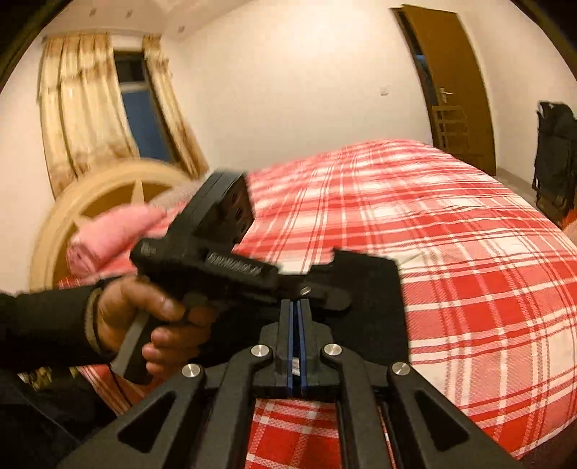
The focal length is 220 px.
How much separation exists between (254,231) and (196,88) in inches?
97.65

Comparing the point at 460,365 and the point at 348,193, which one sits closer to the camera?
the point at 460,365

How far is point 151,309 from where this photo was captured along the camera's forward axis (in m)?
0.141

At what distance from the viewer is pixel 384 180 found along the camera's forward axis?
0.550m

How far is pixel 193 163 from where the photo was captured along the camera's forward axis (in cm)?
192.9

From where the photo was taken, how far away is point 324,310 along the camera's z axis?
0.178 m

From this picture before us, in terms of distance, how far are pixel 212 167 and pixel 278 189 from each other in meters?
1.934

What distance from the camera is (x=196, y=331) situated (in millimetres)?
168

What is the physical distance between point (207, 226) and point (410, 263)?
23.6cm

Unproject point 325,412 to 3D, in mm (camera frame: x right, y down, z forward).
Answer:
(29, 133, 143)

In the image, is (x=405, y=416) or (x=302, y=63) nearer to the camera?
(x=405, y=416)

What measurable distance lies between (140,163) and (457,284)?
1.970 m

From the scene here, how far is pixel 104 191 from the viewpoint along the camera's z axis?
110.1cm

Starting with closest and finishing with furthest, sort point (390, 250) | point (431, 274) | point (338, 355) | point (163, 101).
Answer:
point (338, 355)
point (431, 274)
point (390, 250)
point (163, 101)

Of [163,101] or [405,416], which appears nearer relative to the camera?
[405,416]

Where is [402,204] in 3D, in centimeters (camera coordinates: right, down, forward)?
(22.6, -8.8, 40.0)

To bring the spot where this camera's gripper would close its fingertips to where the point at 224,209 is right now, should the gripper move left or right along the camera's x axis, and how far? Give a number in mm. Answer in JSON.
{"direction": "left", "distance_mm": 59}

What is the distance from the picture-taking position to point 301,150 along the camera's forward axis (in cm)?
216.3

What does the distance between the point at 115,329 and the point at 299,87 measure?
2.387 metres

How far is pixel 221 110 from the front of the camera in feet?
6.665

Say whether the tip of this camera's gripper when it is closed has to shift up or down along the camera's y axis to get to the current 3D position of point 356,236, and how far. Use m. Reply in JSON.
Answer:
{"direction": "up", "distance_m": 0.055}

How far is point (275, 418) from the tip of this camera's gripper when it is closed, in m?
0.112

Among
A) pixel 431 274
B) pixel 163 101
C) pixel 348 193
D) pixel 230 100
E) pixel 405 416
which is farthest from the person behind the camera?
pixel 230 100

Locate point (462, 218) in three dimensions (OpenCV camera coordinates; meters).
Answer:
(0.284, -0.049, 0.283)

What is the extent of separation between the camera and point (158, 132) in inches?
65.52

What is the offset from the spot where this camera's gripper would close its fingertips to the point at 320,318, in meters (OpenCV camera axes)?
(0.025, 0.023, 0.053)

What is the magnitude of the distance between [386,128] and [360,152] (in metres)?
1.270
